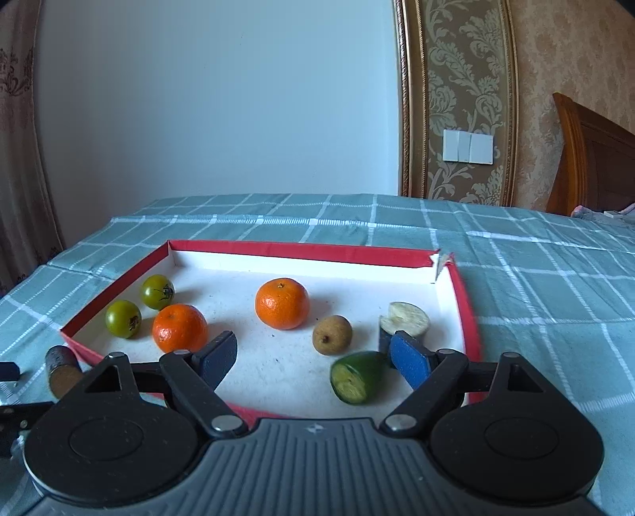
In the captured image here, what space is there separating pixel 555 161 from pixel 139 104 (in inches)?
56.65

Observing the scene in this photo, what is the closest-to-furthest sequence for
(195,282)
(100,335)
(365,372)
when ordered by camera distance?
1. (365,372)
2. (100,335)
3. (195,282)

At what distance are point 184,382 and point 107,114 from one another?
103.4 cm

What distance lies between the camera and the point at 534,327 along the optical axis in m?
0.21

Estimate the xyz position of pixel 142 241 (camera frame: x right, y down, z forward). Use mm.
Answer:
(-288, -39, 437)

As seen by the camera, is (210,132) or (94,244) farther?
(210,132)

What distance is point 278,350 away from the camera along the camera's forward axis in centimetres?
21.9

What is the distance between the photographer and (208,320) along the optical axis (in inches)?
9.82

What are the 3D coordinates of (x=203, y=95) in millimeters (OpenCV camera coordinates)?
(-318, -486, 711)

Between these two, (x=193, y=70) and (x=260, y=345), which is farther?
(x=193, y=70)

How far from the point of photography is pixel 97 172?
0.78 metres

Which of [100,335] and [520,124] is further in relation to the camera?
[520,124]

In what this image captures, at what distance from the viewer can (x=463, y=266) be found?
12.59 inches

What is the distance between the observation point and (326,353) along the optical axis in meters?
0.20

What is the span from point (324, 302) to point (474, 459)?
0.23 m

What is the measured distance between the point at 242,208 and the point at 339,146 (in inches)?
15.47

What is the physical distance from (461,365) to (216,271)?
11.55 inches

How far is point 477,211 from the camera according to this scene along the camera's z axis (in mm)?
495

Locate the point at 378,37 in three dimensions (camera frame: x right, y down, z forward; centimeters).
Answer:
(18.0, -63.8, 64.2)

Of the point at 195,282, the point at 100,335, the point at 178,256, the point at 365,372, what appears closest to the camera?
the point at 365,372

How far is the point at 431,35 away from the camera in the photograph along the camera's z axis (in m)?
0.57

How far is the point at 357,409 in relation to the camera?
169 mm

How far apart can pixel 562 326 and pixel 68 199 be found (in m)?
1.33
